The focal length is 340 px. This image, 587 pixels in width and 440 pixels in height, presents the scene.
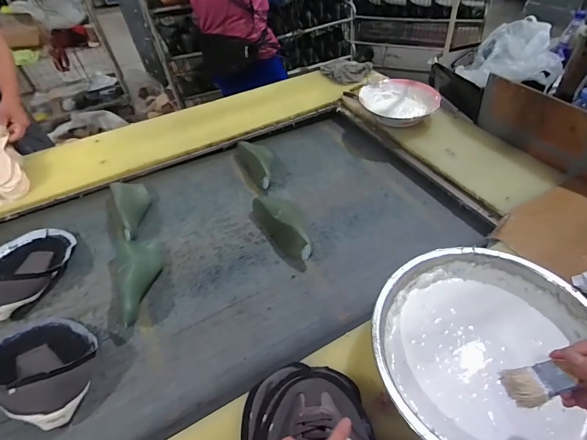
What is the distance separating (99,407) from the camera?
626 millimetres

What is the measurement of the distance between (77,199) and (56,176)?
10.6 centimetres

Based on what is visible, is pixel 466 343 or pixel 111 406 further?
pixel 111 406

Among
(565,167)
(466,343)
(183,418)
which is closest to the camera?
(466,343)

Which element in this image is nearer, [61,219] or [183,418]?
[183,418]

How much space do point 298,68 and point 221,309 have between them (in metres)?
1.864

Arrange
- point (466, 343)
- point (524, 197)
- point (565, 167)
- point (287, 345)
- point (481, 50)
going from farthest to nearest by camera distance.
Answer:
point (481, 50) > point (565, 167) > point (524, 197) > point (287, 345) > point (466, 343)

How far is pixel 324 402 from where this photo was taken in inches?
17.74

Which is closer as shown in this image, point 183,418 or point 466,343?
point 466,343

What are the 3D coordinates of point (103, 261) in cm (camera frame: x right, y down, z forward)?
(-45.0, 9.9, 86.5)

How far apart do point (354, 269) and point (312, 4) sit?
1.780 metres

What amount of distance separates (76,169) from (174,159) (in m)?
0.279

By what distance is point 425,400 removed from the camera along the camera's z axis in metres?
0.468

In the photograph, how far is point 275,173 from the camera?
1.039 m

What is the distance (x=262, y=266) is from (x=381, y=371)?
1.318ft

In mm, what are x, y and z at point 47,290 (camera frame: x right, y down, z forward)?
(-542, 157, 816)

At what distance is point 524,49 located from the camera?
102.4 centimetres

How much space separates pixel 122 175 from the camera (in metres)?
1.074

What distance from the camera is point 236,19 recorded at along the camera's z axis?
138.6 centimetres

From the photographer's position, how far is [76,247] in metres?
0.901

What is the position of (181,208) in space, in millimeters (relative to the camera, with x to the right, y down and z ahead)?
(-309, -32, 996)

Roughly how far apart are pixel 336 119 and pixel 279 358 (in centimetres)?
91.5

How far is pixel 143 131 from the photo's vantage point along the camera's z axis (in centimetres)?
126.4
